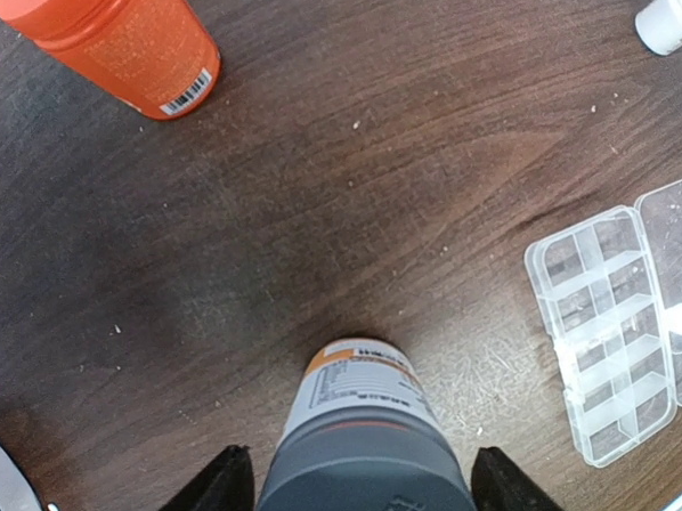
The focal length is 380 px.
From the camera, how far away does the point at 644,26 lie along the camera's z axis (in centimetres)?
15.6

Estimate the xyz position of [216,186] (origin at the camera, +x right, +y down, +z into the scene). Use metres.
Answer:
(-0.060, -0.033, 0.177)

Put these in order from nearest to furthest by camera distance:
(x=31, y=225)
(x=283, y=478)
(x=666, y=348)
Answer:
(x=283, y=478) → (x=666, y=348) → (x=31, y=225)

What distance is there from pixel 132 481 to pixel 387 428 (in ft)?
0.639

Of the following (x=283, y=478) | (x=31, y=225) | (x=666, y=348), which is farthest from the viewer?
(x=31, y=225)

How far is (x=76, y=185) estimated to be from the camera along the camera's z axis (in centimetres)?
18.1

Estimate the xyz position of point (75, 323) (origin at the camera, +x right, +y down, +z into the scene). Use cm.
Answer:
(-15.1, 3.7, 18.1)

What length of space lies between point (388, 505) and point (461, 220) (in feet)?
0.441

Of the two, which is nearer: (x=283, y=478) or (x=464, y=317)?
(x=283, y=478)

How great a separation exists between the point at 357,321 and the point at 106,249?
5.41 inches

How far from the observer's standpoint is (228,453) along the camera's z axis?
0.085 metres

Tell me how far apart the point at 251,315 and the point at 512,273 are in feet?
0.411

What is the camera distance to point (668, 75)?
16.4 cm

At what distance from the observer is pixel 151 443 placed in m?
0.178

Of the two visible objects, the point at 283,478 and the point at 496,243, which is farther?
the point at 496,243

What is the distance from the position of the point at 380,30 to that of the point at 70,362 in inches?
9.86

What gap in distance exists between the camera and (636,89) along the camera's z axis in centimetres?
16.6

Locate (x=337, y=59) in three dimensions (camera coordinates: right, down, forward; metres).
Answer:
(-0.003, -0.097, 0.174)

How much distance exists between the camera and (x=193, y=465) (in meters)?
0.177

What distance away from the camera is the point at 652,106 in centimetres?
16.5

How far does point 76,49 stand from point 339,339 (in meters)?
0.160

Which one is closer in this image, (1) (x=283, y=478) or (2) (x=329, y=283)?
(1) (x=283, y=478)

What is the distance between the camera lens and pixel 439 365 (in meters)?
0.171
